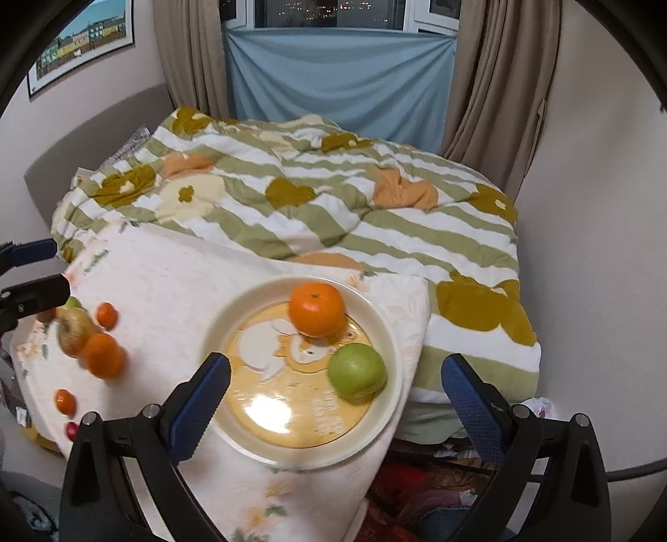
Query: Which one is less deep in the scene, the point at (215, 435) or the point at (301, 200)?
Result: The point at (215, 435)
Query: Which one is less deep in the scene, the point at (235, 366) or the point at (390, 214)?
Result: The point at (235, 366)
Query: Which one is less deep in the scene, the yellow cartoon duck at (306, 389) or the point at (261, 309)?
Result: The yellow cartoon duck at (306, 389)
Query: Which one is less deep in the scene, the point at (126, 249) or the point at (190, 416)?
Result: The point at (190, 416)
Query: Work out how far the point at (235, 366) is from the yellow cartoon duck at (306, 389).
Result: Approximately 7.8 cm
